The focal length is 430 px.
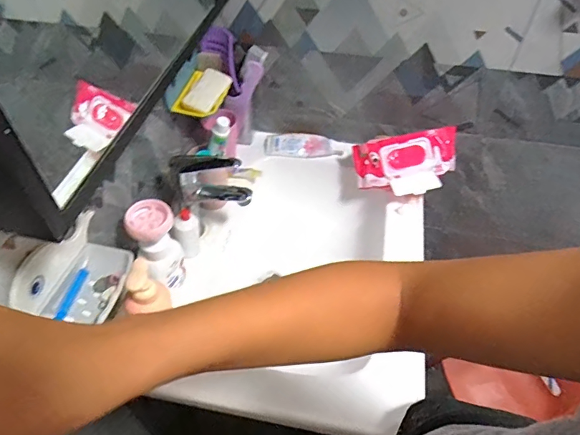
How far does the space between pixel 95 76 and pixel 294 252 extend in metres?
0.585

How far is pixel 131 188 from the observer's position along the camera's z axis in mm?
671

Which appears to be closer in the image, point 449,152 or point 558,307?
point 558,307

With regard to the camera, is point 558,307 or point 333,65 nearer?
point 558,307

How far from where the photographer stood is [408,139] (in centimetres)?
82.8

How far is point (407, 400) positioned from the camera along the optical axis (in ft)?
1.960

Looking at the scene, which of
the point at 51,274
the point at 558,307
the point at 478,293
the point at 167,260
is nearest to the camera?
the point at 558,307

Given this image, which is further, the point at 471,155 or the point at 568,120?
the point at 471,155

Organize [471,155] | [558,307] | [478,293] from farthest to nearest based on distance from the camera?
[471,155]
[478,293]
[558,307]

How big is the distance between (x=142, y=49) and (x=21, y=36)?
10.54 inches

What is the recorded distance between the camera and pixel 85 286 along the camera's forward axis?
0.533m

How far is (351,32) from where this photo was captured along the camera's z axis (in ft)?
2.528

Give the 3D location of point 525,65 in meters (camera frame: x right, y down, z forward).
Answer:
(0.405, -0.262, 0.748)

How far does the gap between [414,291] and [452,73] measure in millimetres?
608

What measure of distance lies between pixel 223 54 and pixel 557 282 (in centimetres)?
66.8

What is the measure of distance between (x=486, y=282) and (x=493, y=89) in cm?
63.6

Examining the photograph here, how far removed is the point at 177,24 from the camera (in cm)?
82.7

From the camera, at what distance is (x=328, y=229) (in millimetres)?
912

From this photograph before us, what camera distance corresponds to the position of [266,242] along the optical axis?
2.911ft

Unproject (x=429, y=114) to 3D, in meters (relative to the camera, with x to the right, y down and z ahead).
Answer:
(0.276, -0.203, 0.858)

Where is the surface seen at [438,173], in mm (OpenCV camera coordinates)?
(279, -83, 816)

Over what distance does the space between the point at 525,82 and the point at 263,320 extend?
2.391 feet

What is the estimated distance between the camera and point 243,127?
928 mm
